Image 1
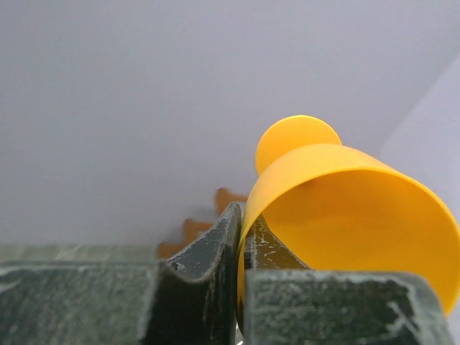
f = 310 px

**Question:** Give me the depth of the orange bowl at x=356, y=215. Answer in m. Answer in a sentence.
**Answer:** The scene depth at the orange bowl at x=356, y=215 is 0.164 m.

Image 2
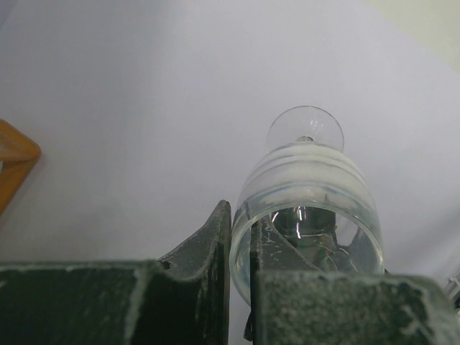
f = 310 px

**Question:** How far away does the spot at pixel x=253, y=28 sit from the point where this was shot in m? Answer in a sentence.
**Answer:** Seen from the camera, the spot at pixel x=253, y=28 lies at a depth of 0.574 m.

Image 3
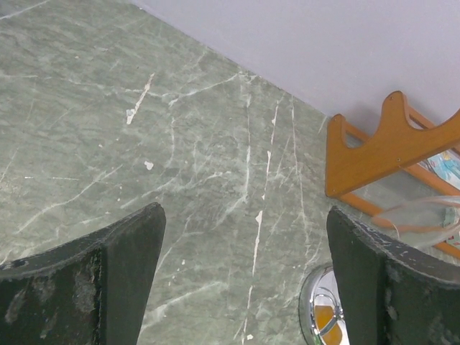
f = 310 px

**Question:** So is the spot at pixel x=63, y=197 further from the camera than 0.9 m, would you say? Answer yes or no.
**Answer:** no

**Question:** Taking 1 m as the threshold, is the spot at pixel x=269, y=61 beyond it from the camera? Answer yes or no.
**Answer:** no

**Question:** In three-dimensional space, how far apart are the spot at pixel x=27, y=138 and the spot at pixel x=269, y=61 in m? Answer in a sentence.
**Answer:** As the crow flies, the spot at pixel x=27, y=138 to the spot at pixel x=269, y=61 is 0.405 m.

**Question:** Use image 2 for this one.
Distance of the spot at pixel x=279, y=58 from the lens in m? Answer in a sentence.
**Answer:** Measured from the camera, the spot at pixel x=279, y=58 is 0.574 m away.

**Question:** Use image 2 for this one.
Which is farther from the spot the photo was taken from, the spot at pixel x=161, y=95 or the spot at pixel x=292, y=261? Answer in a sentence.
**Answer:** Ranking the spot at pixel x=161, y=95 and the spot at pixel x=292, y=261 by depth, the farther comes out as the spot at pixel x=161, y=95.

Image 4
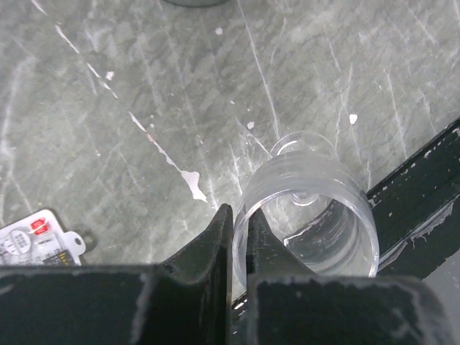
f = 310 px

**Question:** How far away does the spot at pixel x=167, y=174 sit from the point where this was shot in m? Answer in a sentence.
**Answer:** Seen from the camera, the spot at pixel x=167, y=174 lies at a depth of 0.316 m.

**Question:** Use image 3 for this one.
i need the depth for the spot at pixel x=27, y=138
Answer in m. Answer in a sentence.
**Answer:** The distance between the lens and the spot at pixel x=27, y=138 is 0.375 m.

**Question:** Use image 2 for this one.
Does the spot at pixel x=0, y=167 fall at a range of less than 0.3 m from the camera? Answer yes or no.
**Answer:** no

